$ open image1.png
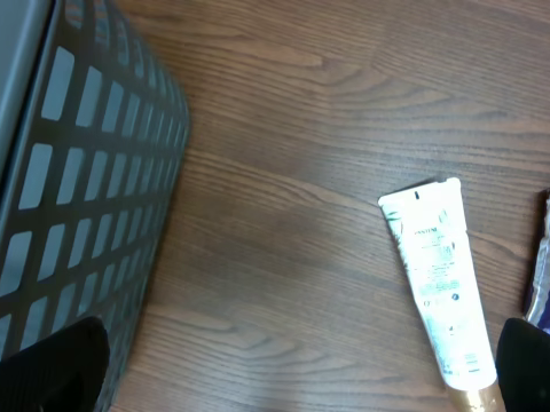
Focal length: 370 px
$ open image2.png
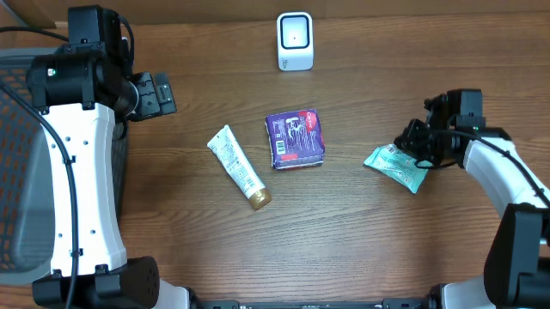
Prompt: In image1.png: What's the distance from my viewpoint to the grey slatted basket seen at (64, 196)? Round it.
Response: 17 centimetres

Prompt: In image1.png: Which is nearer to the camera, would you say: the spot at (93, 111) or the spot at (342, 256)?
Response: the spot at (93, 111)

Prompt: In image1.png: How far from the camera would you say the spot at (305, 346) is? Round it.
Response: 38 centimetres

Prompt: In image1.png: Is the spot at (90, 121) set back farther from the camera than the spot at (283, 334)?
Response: no

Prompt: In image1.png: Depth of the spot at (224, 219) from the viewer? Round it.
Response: 38 centimetres

